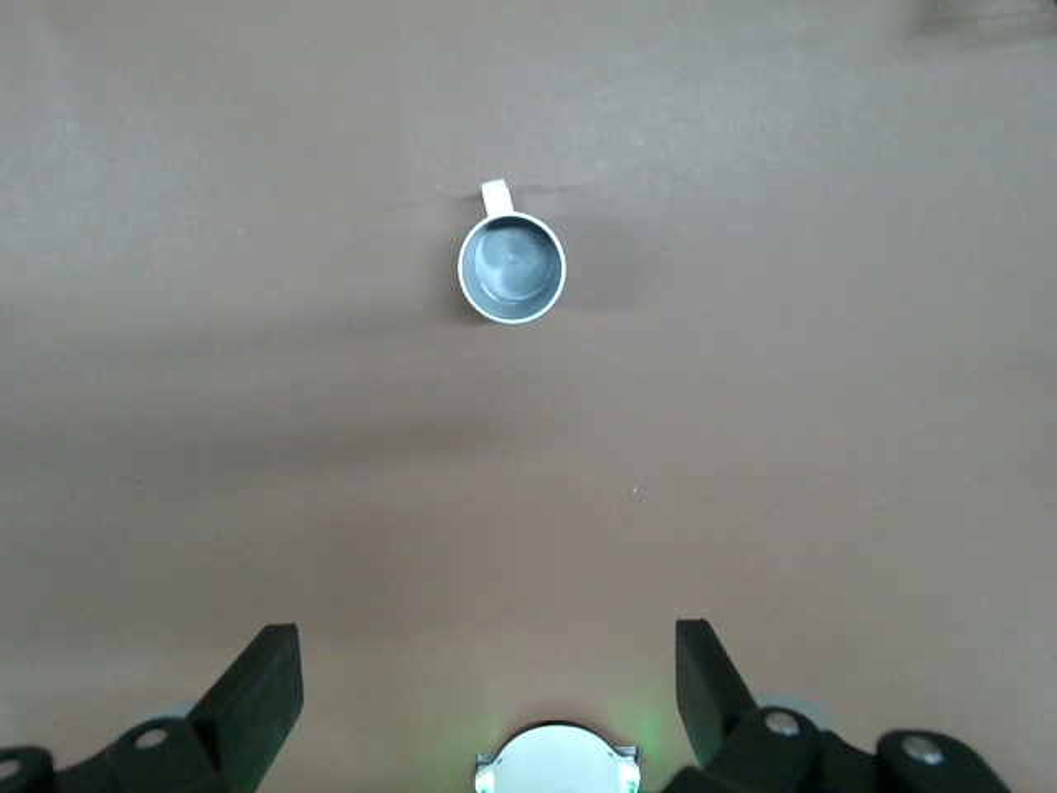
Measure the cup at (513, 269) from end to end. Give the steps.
Real size ≈ 9.5 cm
Edges: (474, 228), (549, 308)
Size in pixels = √((549 - 474)² + (308 - 228)²) = 110 px
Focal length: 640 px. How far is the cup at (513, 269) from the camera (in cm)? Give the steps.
Depth = focal length × real size / size in pixels = 640 × 9.5 / 110 = 55.3 cm
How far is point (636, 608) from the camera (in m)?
0.68
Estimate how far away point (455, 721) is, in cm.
72.1
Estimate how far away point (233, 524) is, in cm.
65.5
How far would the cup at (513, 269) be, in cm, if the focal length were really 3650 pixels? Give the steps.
Depth = focal length × real size / size in pixels = 3650 × 9.5 / 110 = 315.2 cm
